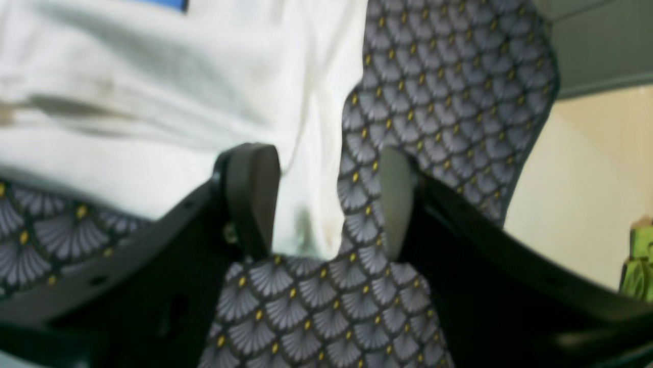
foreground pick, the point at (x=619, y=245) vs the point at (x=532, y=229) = point at (x=532, y=229)
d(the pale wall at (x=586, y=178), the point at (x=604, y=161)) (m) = 0.073
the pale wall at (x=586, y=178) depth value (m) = 0.412
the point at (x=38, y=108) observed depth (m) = 0.140
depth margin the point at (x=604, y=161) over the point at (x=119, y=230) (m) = 0.285
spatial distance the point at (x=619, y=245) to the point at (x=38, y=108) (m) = 0.740
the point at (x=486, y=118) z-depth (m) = 0.290
